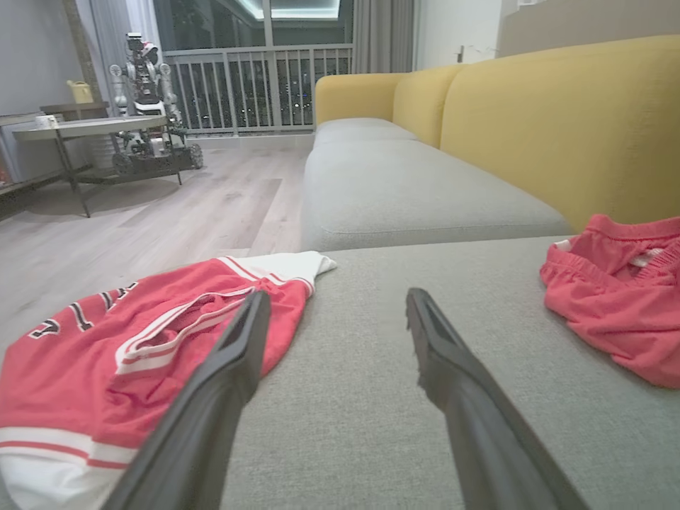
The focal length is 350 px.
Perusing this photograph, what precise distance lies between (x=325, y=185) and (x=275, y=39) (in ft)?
11.31

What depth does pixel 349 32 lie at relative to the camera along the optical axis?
3.59m

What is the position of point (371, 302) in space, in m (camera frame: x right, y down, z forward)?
(0.034, 0.051, 0.367)

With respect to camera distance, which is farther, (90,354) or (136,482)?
(90,354)

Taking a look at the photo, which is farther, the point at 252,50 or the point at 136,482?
the point at 252,50

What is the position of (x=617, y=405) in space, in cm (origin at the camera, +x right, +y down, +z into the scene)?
(20.1, 10.9, 24.1)

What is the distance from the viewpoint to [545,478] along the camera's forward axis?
52mm

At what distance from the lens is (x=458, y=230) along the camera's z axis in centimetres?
69.1

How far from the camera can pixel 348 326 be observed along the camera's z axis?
33.2 cm

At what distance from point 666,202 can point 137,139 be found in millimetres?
3195

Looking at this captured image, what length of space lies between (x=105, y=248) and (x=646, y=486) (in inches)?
69.72

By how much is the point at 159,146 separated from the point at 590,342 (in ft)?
10.28

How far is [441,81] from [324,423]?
5.967 feet

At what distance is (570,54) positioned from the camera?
85.1cm

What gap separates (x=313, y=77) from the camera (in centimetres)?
373.5

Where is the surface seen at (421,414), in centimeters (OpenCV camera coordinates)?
(5.8, 11.4, 24.2)

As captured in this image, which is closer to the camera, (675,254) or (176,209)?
(675,254)

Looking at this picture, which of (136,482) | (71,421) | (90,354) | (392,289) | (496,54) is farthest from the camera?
(496,54)

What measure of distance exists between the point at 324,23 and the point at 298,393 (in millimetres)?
4128

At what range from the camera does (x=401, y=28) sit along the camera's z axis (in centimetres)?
338.6

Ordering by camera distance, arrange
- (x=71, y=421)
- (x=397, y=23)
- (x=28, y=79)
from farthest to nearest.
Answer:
(x=397, y=23) > (x=28, y=79) > (x=71, y=421)

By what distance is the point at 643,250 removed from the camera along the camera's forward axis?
12.56 inches

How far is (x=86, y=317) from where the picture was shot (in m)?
0.32
